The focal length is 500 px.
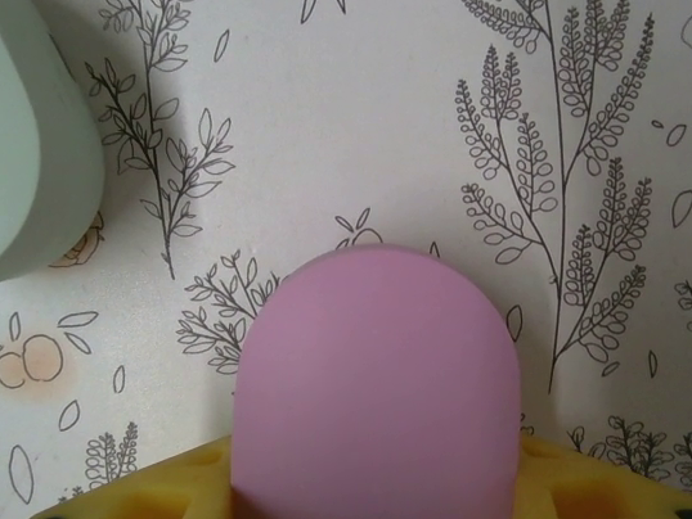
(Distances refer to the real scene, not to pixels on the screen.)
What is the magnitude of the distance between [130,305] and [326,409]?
0.047 meters

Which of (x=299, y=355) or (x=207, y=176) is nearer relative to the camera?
(x=299, y=355)

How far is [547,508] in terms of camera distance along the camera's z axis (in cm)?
6.4

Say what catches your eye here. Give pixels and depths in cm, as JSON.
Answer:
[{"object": "mint oval case", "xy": [4, 126], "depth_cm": 6.9}, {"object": "pink oval charging case", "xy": [374, 409], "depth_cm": 6.6}]

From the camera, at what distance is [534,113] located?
0.089 m

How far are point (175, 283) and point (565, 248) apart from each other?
72 millimetres

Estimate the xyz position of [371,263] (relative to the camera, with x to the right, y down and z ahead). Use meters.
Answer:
(0.003, 0.001, 0.069)

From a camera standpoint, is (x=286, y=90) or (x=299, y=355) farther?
(x=286, y=90)

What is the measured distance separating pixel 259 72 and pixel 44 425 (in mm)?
77

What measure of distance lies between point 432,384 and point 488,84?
2.16 inches

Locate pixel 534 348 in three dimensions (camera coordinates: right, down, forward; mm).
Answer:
(35, 17, 92)

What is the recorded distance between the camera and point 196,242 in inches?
3.63

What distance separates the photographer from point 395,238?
0.299 ft

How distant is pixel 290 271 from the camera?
0.303 ft

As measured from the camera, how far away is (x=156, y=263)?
0.093m

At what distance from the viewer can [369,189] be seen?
91mm

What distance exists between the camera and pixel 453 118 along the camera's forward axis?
0.294 ft

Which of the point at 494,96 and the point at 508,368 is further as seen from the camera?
the point at 494,96
